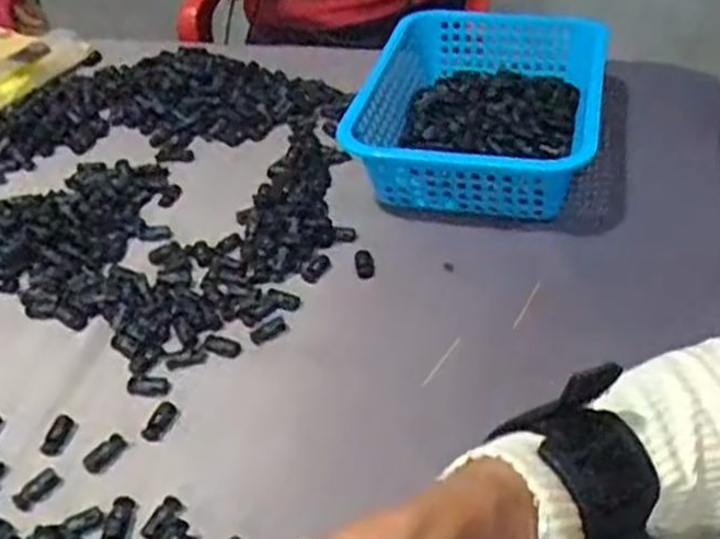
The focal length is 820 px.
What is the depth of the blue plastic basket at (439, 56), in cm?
80.6
